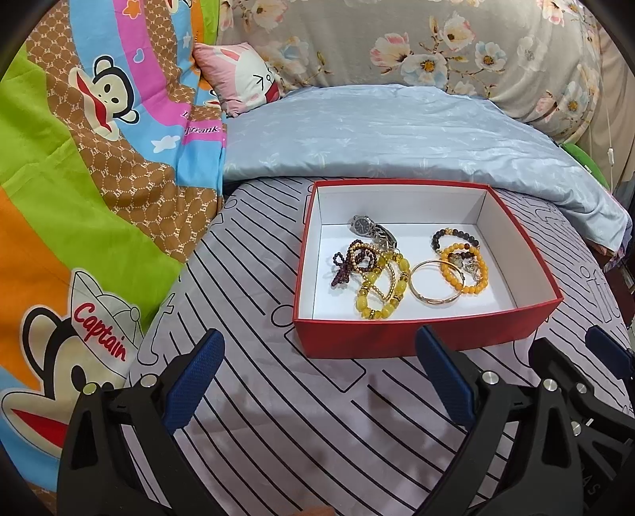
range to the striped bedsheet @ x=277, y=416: 16 cm
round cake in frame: nope
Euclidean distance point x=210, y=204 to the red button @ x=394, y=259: not in view
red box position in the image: x=390, y=339
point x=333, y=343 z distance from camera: 17 cm
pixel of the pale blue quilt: x=397, y=131
